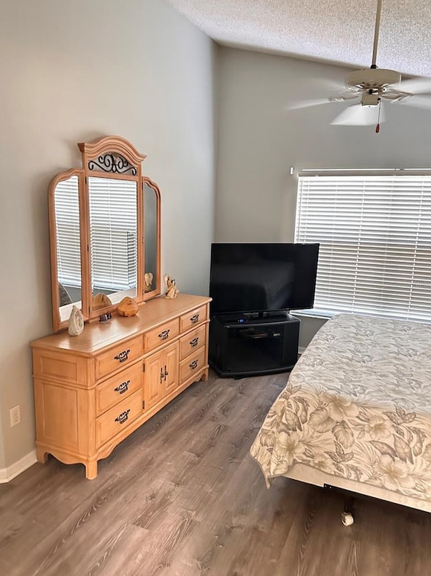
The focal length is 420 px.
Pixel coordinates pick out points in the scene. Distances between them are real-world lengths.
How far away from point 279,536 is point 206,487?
519 millimetres

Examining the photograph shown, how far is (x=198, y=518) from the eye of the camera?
87.1 inches

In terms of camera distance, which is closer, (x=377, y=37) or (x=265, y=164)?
(x=377, y=37)

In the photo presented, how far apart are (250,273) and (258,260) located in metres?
0.15

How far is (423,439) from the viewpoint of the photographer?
1975 millimetres

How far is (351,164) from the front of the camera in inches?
161

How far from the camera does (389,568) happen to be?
76.3 inches

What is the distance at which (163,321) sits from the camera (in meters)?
3.04

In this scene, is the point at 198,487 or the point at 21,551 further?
the point at 198,487

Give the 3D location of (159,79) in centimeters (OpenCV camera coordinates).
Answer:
(-47, -175, 349)

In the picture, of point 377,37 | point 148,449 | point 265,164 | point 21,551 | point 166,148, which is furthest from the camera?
point 265,164

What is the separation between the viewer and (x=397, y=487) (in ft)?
6.63

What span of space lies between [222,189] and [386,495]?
3441mm

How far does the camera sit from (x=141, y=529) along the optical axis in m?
2.12

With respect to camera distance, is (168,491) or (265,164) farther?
(265,164)

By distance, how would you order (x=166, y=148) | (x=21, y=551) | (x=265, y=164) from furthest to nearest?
(x=265, y=164) > (x=166, y=148) > (x=21, y=551)

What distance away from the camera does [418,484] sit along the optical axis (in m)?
1.98

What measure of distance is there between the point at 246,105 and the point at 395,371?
10.4 feet

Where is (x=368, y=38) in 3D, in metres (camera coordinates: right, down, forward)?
(1.12, -1.83, 3.07)

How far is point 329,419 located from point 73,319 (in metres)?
1.59

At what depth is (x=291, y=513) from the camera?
2271mm

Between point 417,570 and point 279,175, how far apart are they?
3.49m

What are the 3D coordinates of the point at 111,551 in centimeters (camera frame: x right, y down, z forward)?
(-49, 124, 199)
